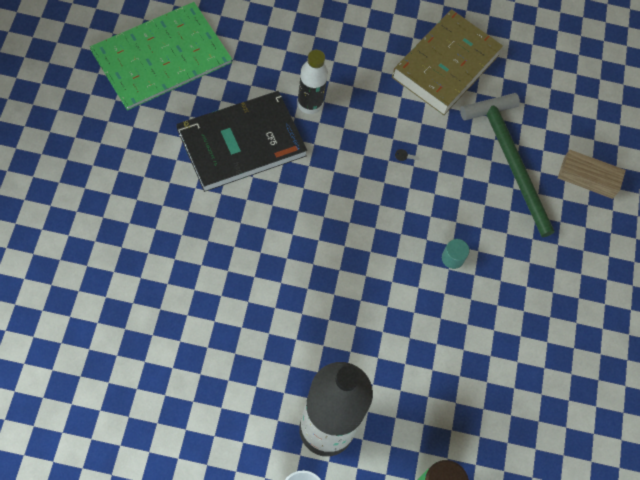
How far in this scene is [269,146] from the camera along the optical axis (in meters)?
1.721

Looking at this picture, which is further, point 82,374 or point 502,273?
point 502,273

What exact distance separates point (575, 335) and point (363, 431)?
40.9cm

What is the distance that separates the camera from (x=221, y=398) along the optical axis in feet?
5.090

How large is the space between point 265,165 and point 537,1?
2.224 feet

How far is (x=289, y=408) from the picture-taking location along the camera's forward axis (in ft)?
5.099

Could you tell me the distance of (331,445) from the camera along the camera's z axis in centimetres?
144.9

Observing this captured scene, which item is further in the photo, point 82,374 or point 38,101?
point 38,101

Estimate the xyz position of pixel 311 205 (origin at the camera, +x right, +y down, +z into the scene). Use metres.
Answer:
(-0.015, -0.061, 1.705)

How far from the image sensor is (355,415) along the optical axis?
131.2cm

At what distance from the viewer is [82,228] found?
5.413 ft

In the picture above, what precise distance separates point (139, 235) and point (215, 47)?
0.404 metres

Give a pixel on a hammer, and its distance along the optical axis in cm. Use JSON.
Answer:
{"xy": [511, 153], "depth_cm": 175.5}

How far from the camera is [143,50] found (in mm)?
1792

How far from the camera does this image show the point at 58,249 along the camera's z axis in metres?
1.631

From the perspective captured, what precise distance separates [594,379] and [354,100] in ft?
2.177

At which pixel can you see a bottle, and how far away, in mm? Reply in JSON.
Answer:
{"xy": [312, 83], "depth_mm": 1687}

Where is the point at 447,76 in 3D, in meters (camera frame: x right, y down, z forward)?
(0.240, -0.307, 1.800)

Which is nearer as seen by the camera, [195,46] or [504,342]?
[504,342]
